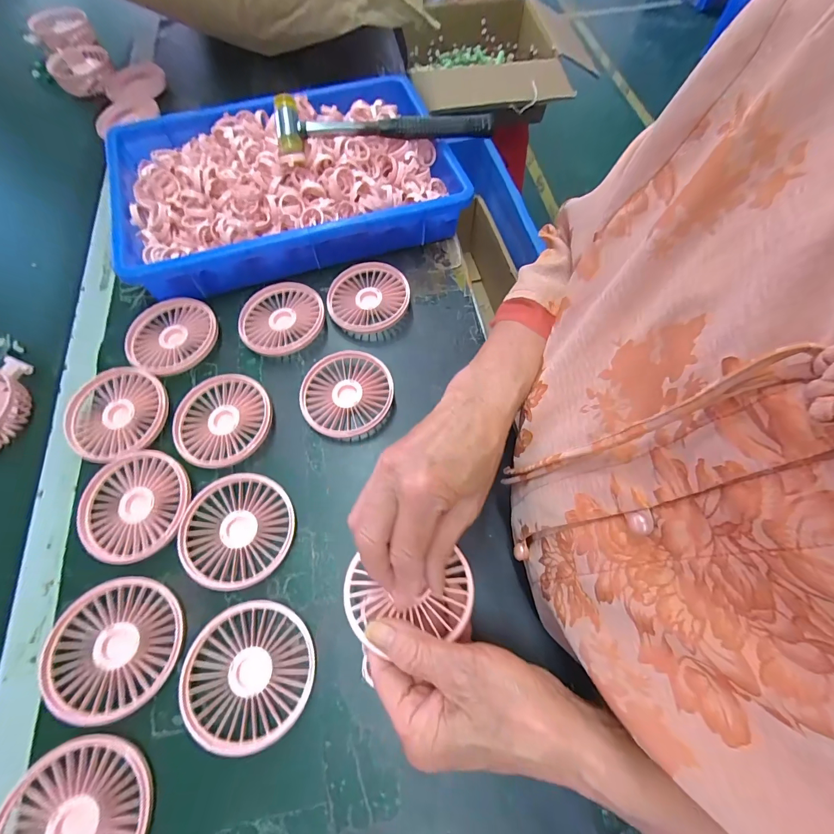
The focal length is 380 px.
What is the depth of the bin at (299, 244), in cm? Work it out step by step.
Edges: (112, 263), (469, 178)
True span across the line of sight ≈ 42.7 cm
Apparent span = sqrt((469 - 112)^2 + (263 - 178)^2) = 367 px
Depth = focal length * true span / apparent span = 380 * 42.7 / 367 = 44.2 cm
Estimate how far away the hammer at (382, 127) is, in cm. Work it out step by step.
Edges: (275, 124), (493, 124)
True span across the line of sight ≈ 24.0 cm
Apparent span = 493 - 275 = 218 px
Depth = focal length * true span / apparent span = 380 * 24.0 / 218 = 41.8 cm
